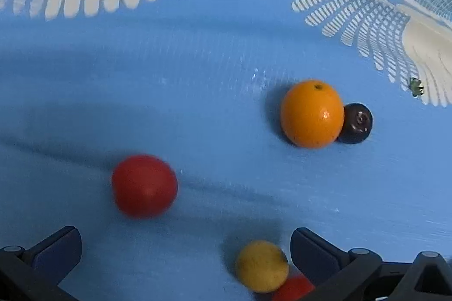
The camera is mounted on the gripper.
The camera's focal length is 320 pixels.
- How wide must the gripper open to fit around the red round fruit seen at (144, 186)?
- 1.2 inches
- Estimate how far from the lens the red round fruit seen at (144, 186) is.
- 5.8 inches
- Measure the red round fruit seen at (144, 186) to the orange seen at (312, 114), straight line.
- 3.8 inches
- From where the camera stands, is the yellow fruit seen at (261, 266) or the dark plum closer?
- the yellow fruit
